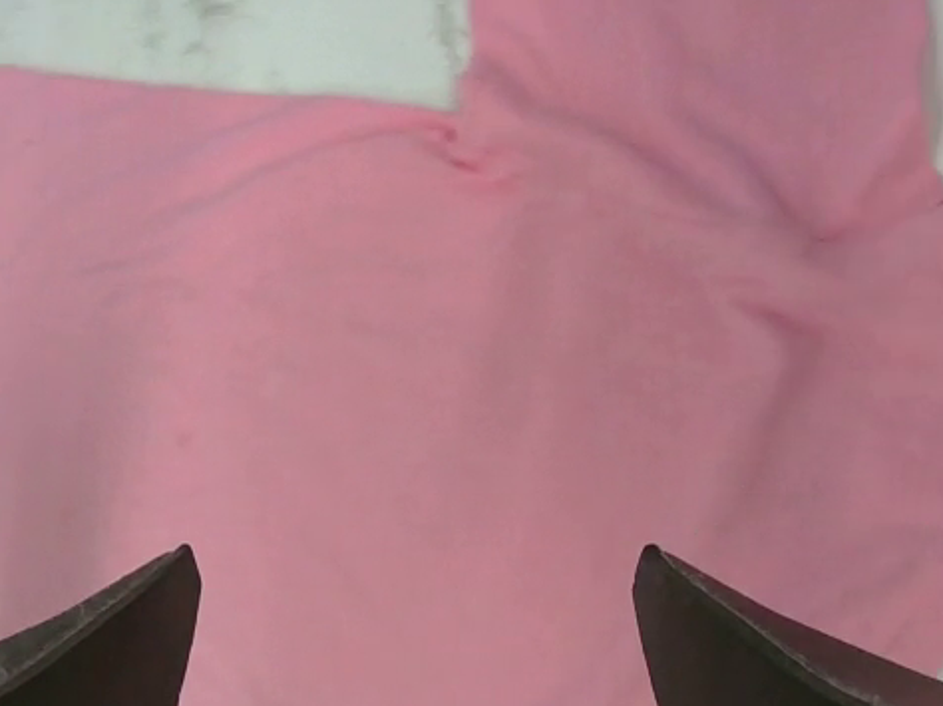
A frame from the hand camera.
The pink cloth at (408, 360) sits 0.220 m from the gripper's fingertips.
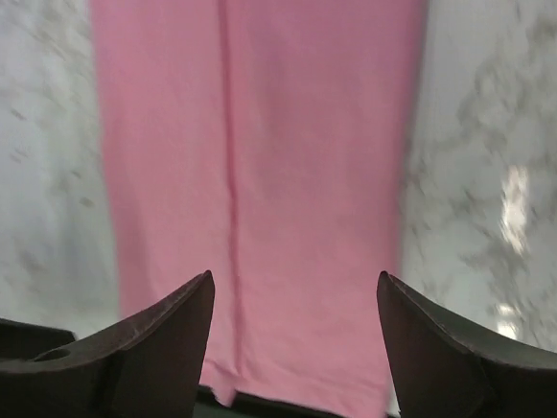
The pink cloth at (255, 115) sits 0.139 m from the gripper's fingertips.
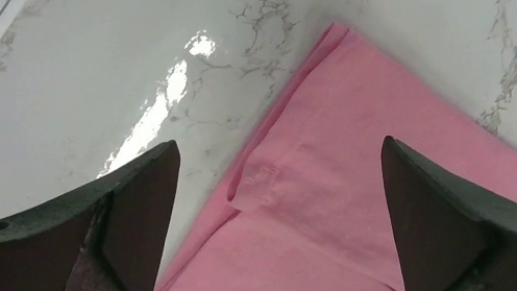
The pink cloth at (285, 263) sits 0.135 m from the gripper's fingertips.
